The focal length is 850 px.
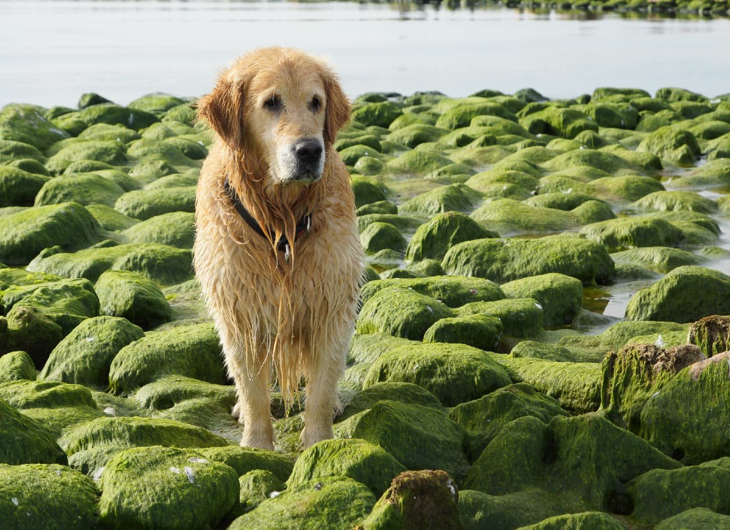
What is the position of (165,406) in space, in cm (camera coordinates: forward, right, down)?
(693, -163, 116)

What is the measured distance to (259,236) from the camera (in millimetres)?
5695

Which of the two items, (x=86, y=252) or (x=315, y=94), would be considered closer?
(x=315, y=94)

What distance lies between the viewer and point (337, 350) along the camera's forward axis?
6.02 metres

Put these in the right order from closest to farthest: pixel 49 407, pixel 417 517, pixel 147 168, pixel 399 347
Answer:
1. pixel 417 517
2. pixel 49 407
3. pixel 399 347
4. pixel 147 168

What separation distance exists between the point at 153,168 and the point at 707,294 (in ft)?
35.2

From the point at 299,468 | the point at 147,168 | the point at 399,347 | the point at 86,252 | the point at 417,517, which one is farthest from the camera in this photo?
the point at 147,168

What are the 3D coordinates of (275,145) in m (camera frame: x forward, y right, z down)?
(5.42, -0.58, -0.77)

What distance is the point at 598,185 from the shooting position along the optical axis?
14.9 metres

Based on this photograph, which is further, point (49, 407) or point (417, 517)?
point (49, 407)

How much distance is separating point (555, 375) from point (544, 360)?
48 centimetres

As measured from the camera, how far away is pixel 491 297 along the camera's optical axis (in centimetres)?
905

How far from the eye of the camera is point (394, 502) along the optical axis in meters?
4.24

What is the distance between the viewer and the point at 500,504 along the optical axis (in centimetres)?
485

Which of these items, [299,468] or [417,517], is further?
[299,468]

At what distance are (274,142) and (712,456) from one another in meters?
3.50

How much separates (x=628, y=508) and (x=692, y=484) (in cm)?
43

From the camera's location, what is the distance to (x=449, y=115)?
2148 centimetres

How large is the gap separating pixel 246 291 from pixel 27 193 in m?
9.43

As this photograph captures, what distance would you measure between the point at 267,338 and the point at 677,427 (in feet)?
9.35

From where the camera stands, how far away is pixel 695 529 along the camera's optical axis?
4.47m

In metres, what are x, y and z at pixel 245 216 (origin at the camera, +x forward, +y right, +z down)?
(5.69, -0.80, -0.33)

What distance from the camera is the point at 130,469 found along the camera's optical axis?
476 cm
